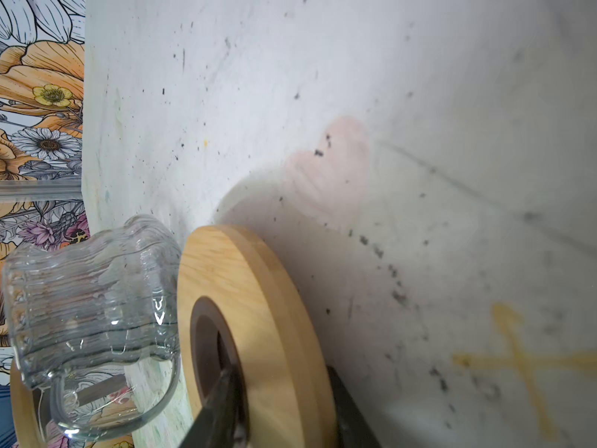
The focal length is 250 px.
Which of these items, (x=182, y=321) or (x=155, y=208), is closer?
(x=182, y=321)

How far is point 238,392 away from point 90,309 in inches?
4.45

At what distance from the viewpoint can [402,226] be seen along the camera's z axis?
0.232 feet

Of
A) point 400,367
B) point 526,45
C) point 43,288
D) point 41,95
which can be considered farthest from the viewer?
point 41,95

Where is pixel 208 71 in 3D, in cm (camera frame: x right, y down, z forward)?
(-4.7, -7.3, 13.0)

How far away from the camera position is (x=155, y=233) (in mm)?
171

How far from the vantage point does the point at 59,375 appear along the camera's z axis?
0.13 meters

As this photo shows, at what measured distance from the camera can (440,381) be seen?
0.07 m

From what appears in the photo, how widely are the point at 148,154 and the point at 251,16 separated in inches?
6.39

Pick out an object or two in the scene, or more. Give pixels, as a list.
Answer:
- wooden ring (238, 271)

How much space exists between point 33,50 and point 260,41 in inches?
20.98

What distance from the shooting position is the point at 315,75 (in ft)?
0.28

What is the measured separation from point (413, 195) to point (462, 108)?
0.02 m

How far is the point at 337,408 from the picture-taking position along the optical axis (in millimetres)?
70

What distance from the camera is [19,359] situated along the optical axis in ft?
0.38

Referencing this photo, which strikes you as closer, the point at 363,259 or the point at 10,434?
the point at 363,259

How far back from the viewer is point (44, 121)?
503mm

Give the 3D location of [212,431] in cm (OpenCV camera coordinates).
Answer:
(-2.2, 4.9, 5.9)
